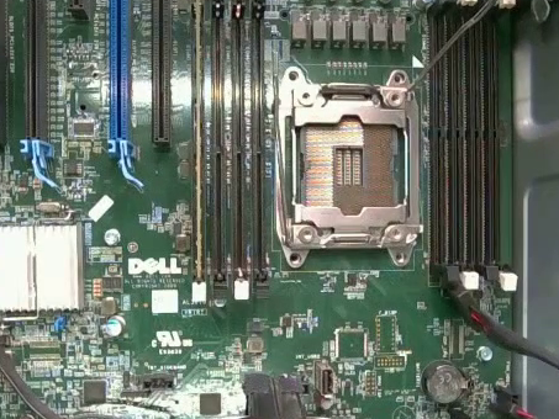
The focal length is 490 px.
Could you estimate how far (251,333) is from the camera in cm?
24.8

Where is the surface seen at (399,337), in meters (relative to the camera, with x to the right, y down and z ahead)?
(0.063, 0.068, 0.260)

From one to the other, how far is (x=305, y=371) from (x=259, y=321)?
0.118ft

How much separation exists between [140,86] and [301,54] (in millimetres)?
85

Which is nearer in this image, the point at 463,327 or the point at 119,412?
the point at 119,412

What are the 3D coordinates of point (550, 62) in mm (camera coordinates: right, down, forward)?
(135, -73, 258)

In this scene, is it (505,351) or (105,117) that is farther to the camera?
(505,351)

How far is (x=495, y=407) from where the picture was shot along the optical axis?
0.263 m

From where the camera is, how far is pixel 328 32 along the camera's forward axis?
0.262 meters

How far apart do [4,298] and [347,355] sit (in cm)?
17.6

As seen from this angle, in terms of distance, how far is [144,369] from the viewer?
0.238 m

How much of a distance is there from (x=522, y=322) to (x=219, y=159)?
183mm

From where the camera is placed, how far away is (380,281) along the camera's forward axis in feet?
0.852

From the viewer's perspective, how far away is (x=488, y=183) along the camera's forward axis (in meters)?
0.268

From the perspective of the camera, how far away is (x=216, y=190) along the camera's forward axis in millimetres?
247

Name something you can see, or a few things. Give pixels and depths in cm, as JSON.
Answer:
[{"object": "bare socket", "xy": [346, 163], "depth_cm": 25.9}]

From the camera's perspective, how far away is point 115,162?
243mm
